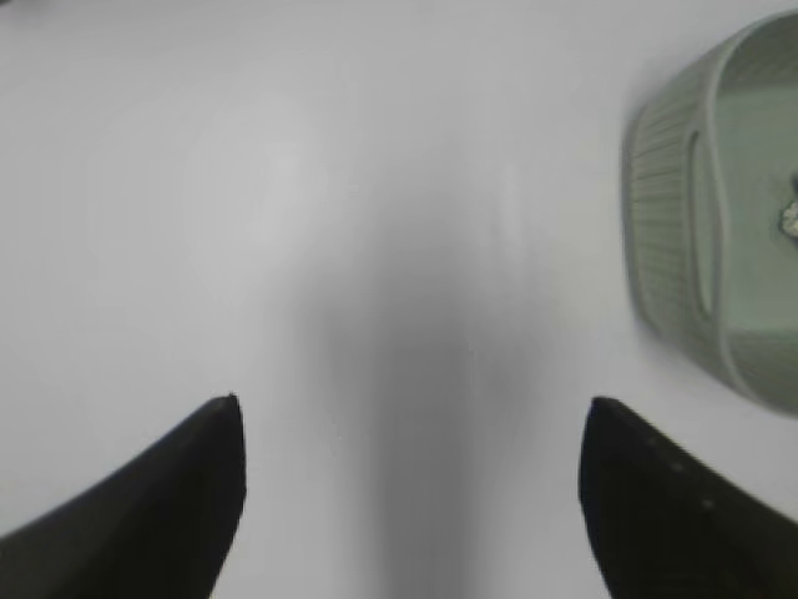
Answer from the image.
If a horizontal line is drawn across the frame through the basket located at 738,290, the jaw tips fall below it.
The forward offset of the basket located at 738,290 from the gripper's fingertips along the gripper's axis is 17.6cm.
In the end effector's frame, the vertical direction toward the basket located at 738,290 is down.
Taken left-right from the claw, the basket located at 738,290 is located 15.8cm to the right.
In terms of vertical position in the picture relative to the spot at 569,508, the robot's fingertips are further up.
